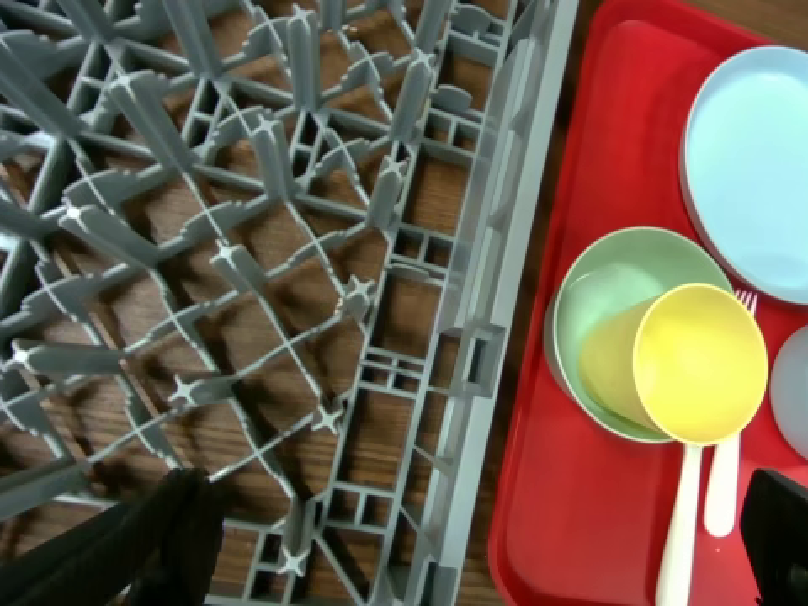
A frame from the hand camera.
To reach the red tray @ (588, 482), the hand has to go right.
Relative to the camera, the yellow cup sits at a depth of 32.1 cm.
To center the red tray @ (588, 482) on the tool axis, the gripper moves 6.5 cm right and 17.1 cm down.
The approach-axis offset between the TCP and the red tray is 18.0 cm.
